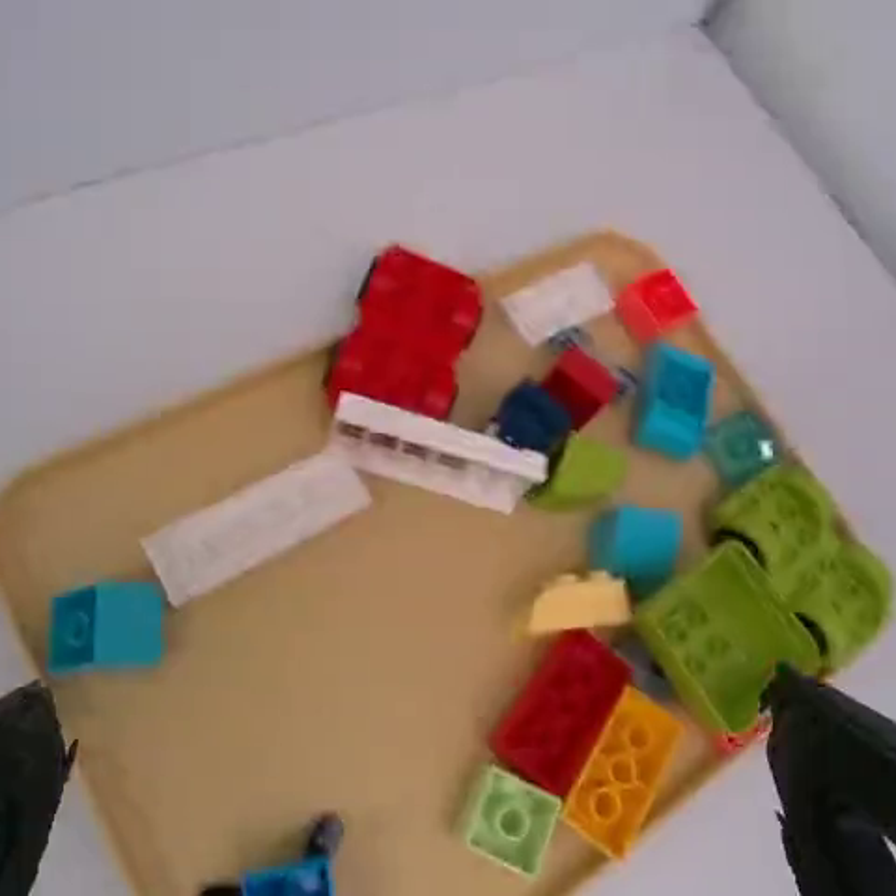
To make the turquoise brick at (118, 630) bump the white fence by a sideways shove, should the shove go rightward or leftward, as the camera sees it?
rightward
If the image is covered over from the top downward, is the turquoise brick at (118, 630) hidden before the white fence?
no
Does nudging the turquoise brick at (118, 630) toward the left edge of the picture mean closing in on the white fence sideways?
no
